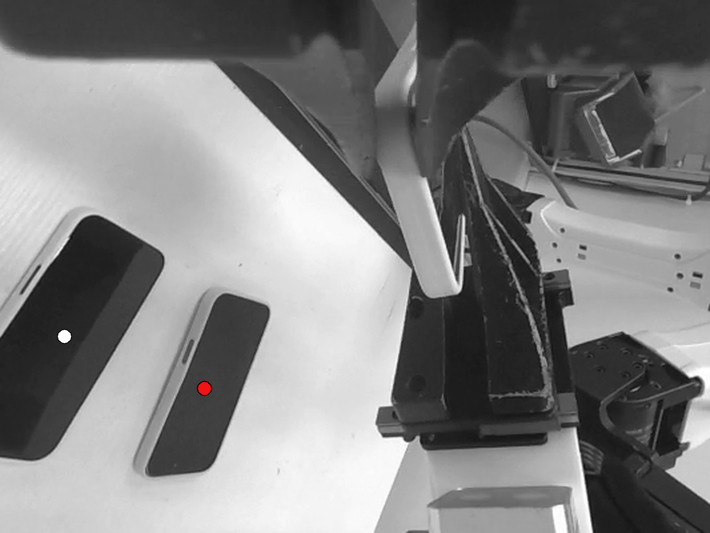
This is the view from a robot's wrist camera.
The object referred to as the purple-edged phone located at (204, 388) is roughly 6 inches long.
